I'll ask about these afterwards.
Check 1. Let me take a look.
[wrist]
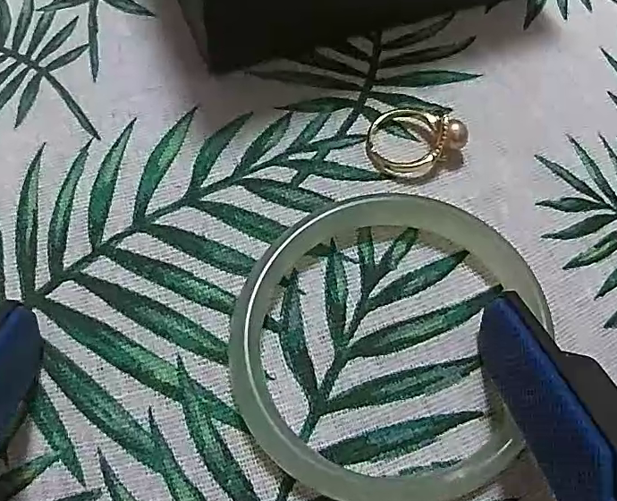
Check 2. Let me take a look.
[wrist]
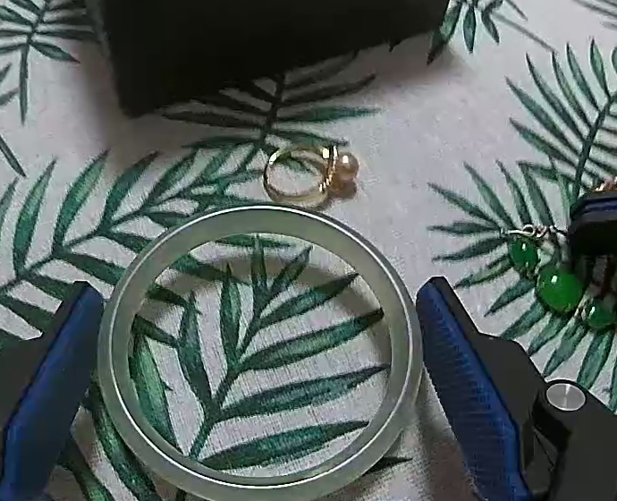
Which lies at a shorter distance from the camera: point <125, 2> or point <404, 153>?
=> point <125, 2>
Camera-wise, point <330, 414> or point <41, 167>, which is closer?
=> point <330, 414>
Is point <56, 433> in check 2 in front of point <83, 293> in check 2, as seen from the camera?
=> Yes
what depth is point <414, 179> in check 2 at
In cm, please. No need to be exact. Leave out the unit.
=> 16
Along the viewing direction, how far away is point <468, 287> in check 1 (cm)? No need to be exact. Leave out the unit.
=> 13
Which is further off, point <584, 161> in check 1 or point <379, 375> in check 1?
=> point <584, 161> in check 1
